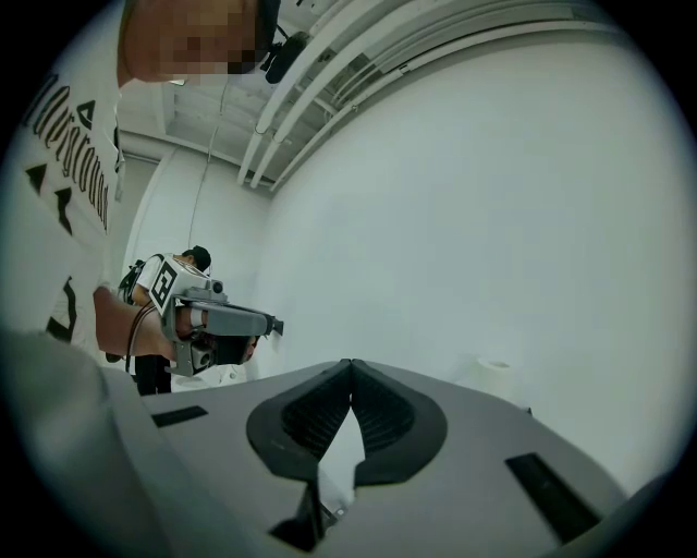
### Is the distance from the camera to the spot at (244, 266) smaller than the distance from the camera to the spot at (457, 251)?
No

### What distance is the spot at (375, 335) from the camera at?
48.7 cm

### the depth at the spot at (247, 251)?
177.9 cm

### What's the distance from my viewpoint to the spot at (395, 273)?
47.9 cm

